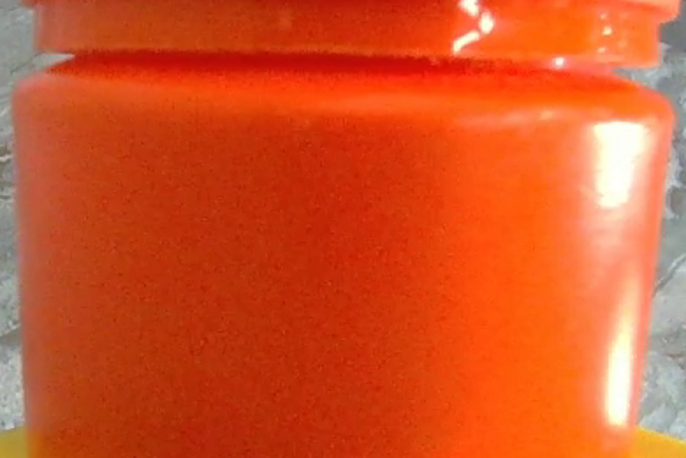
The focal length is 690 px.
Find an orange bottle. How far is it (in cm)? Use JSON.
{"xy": [340, 159], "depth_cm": 4.5}
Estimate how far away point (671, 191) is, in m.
0.485
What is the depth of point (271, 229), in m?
0.047
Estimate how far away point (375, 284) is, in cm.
4.7
